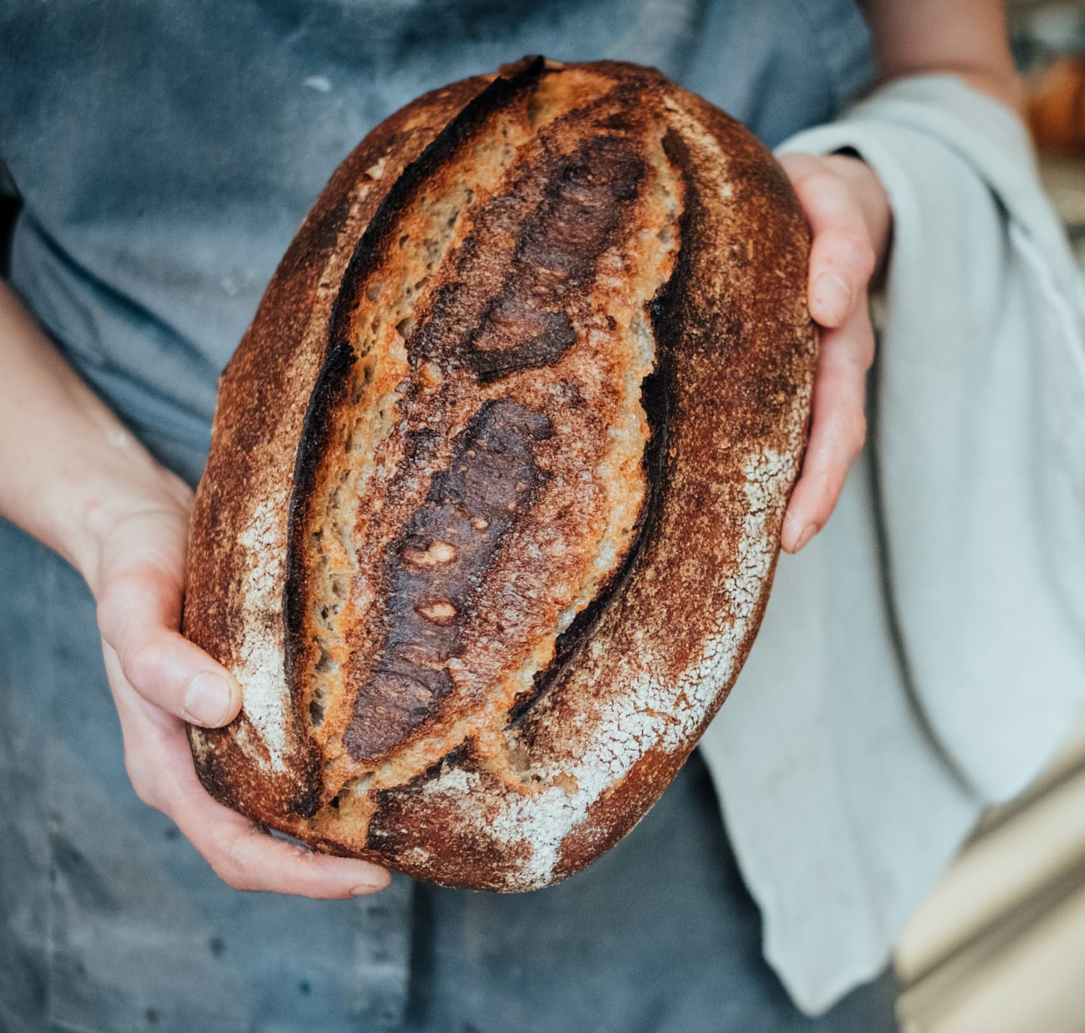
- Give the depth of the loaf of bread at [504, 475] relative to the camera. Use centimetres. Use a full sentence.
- From the viewpoint of this photo, the loaf of bread at [504, 475] is 44.4 centimetres away.
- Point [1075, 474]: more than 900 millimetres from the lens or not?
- No.
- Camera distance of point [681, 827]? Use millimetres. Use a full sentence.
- In this image, the depth of point [681, 827] is roughly 586 millimetres.
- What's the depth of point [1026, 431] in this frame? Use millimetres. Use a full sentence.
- Measured from the camera, point [1026, 431] is 600 millimetres away.
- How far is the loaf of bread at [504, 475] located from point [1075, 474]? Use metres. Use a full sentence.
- The loaf of bread at [504, 475] and point [1075, 474] sit about 0.289 metres from each other.
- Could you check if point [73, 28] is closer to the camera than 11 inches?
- No.
